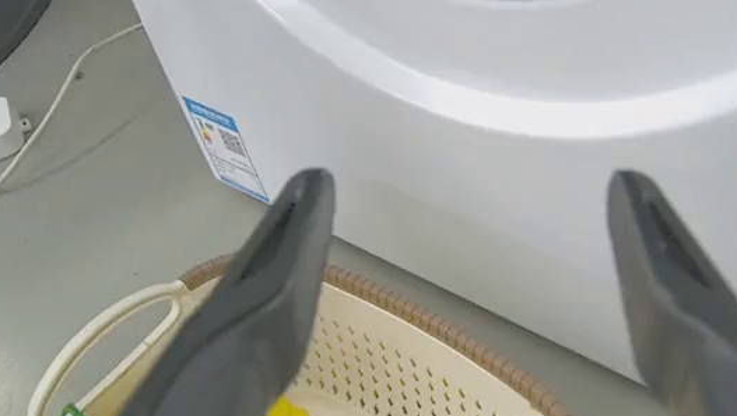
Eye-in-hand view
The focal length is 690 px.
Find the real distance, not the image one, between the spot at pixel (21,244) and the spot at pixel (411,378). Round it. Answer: 0.49 m
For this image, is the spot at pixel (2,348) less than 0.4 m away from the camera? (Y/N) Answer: N
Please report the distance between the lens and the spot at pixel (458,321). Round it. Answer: 0.57 m
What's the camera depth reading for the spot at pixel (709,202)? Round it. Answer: 0.33 m
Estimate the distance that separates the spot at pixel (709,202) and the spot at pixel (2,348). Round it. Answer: 0.62 m
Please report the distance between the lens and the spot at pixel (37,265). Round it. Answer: 0.74 m
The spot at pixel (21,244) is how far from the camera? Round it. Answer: 0.76 m
